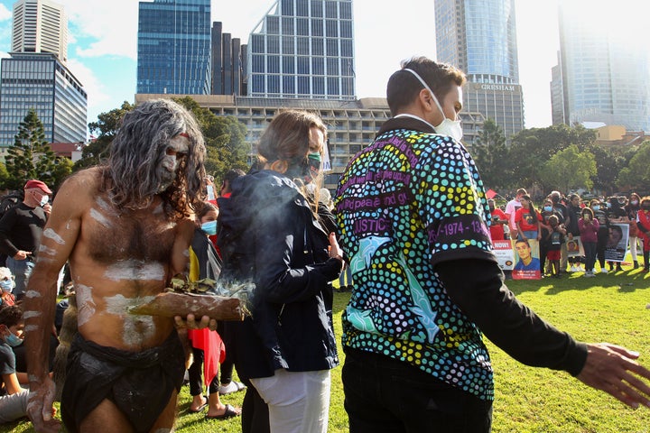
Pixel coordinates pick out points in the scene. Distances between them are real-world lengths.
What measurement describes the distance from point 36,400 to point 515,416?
12.1 feet

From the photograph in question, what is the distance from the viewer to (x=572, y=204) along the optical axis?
42.2 ft

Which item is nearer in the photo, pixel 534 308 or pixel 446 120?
pixel 446 120

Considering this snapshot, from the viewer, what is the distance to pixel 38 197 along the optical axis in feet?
24.0

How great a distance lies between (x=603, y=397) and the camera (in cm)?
427

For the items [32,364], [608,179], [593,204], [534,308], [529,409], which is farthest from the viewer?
[608,179]

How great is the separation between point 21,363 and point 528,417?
5.03 meters

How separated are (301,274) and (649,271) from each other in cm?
1340

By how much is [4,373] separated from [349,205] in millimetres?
4349

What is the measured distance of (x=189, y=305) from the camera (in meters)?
1.70

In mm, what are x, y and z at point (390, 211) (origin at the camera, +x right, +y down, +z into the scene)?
(233, -18, 1598)

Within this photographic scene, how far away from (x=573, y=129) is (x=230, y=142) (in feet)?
188

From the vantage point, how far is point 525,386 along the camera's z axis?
457cm

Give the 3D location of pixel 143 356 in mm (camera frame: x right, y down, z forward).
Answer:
(-756, 584, 1869)

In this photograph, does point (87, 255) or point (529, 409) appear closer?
point (87, 255)

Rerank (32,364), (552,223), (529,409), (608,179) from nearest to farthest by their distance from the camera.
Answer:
(32,364) → (529,409) → (552,223) → (608,179)

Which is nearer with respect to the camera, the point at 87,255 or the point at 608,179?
the point at 87,255

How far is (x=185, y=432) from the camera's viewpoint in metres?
3.84

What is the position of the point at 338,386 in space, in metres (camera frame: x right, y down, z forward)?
(0.15, 1.82, 4.80)

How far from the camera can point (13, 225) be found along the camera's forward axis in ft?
23.7

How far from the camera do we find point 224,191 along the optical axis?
5.02 meters

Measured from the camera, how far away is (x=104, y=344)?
6.09 ft

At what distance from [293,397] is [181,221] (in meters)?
0.98
